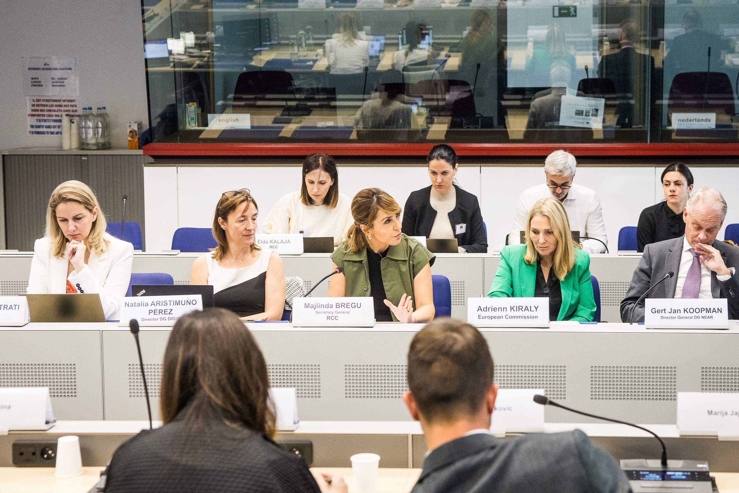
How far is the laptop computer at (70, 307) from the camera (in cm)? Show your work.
Opposite edges: (28, 307), (102, 307)
Actual size ≈ 26.5 cm
Size in pixels = 102 - 28 = 74 px
Focal length ≈ 870 px
Distance from the camera = focal length × actual size / size in pixels = 870 × 26.5 / 74 = 311.6 cm
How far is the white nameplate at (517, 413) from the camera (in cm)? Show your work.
Opposite edges: (492, 413), (544, 413)
Actual size ≈ 14.0 cm
Size in pixels = 544 - 492 = 52 px
Distance from the camera = focal length × actual size / size in pixels = 870 × 14.0 / 52 = 234.2 cm
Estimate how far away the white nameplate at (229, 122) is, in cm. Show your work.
Opposite edges: (208, 121), (250, 120)
Actual size ≈ 32.8 cm
Size in pixels = √((250 - 208)² + (121 - 120)²) = 42 px
Distance from the camera = focal length × actual size / size in pixels = 870 × 32.8 / 42 = 679.4 cm
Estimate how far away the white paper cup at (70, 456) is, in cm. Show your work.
Opposite edges: (67, 435), (68, 477)
Actual size ≈ 11.3 cm
Size in pixels = √((68 - 67)² + (477 - 435)²) = 42 px
Distance from the camera = focal length × actual size / size in pixels = 870 × 11.3 / 42 = 234.1 cm
